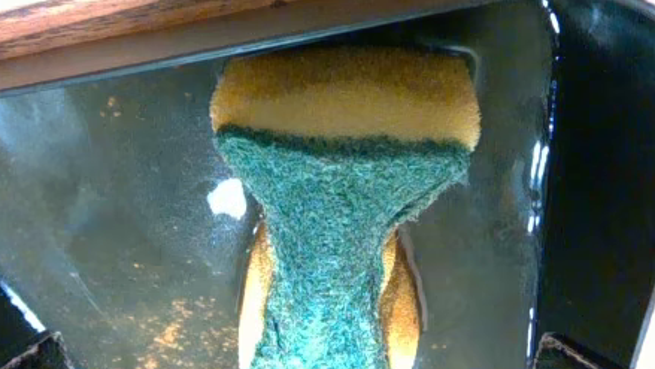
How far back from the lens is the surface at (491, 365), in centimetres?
17.6
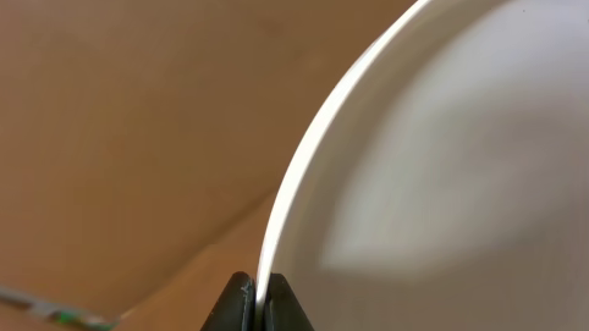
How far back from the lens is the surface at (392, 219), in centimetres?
11.8
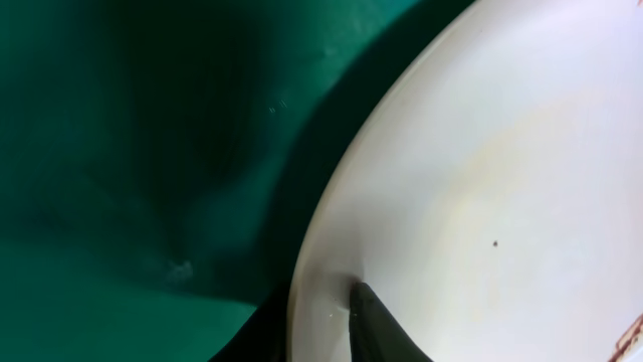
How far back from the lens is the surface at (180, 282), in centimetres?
9.0
